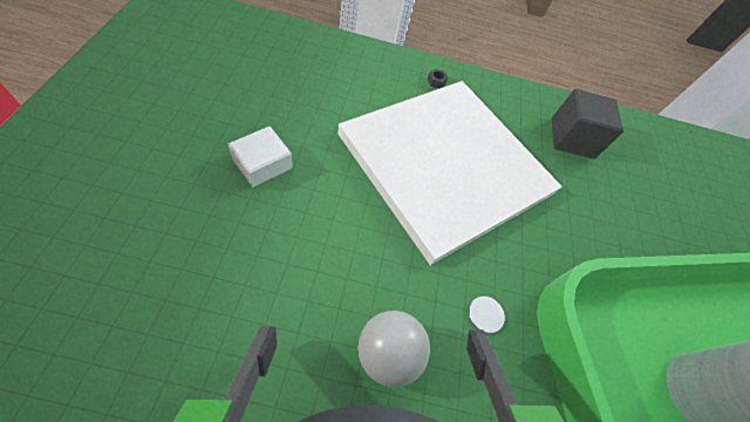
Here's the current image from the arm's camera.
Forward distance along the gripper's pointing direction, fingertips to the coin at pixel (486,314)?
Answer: 3.0 cm.
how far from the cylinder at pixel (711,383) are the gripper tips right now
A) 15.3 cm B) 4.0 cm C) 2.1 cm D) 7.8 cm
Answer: A
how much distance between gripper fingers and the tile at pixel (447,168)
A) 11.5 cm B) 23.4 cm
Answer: A
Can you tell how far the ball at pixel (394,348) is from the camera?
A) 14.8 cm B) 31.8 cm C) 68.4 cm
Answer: A
